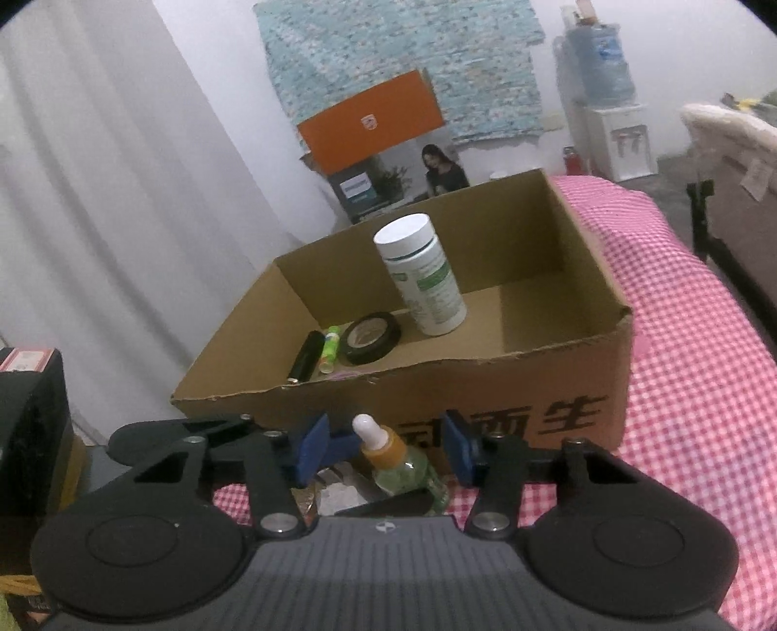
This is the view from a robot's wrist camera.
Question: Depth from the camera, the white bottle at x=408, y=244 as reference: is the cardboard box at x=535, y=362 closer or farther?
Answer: closer

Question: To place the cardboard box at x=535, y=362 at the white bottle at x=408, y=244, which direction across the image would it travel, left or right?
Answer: left

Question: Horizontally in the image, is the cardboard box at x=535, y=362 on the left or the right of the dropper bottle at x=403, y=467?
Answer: right

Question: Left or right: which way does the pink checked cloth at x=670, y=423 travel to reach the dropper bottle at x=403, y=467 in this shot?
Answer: left

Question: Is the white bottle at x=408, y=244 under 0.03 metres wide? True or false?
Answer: False

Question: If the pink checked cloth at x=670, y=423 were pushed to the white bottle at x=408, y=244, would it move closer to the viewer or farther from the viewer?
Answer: farther

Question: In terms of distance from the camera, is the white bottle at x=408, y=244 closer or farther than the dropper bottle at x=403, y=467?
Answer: farther

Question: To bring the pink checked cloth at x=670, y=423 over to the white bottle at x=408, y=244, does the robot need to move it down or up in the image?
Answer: up

